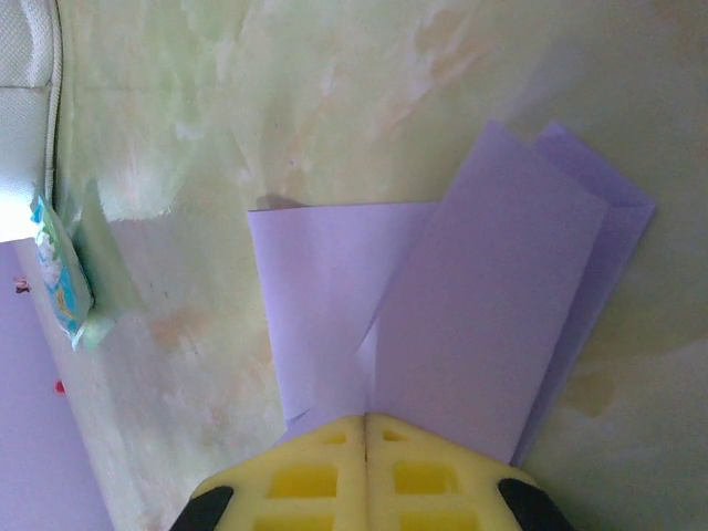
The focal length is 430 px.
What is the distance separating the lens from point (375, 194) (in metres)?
0.076

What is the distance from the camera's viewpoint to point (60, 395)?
67.1cm

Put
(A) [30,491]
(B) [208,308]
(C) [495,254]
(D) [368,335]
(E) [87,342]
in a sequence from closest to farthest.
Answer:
(C) [495,254]
(D) [368,335]
(B) [208,308]
(E) [87,342]
(A) [30,491]

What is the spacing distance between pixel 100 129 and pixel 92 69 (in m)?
0.024

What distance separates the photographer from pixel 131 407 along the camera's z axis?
0.284 meters

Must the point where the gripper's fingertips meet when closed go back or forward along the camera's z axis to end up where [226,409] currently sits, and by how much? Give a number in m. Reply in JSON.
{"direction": "forward", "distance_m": 0.064}

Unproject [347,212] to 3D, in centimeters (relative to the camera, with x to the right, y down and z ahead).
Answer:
(-0.2, -1.0, 8.2)

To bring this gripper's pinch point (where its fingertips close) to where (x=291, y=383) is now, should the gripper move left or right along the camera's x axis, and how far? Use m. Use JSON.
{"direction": "left", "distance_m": 0.019}

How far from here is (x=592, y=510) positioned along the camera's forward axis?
61 millimetres

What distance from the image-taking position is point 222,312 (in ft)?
0.449

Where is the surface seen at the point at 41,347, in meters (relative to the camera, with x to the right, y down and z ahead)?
(-0.500, 0.129, 0.674)

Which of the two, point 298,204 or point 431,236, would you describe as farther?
point 298,204

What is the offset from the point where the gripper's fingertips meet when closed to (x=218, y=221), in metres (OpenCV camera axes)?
(-0.041, -0.049, 0.030)

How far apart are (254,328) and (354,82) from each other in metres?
0.076

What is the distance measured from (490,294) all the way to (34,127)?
0.259 meters

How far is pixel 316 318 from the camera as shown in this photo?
9.8 centimetres

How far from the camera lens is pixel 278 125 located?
0.092 metres

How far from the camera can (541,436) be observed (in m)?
0.064

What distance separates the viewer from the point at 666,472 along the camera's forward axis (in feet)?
0.173

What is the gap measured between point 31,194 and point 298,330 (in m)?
0.263

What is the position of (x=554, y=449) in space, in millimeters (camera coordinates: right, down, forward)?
(29, 27, 63)

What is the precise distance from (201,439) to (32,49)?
0.611 feet

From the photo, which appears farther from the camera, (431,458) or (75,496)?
(75,496)

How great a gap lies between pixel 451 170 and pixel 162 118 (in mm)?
107

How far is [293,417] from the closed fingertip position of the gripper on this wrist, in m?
0.031

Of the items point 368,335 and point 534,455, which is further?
point 368,335

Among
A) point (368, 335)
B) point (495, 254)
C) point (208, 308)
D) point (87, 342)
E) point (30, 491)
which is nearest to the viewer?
point (495, 254)
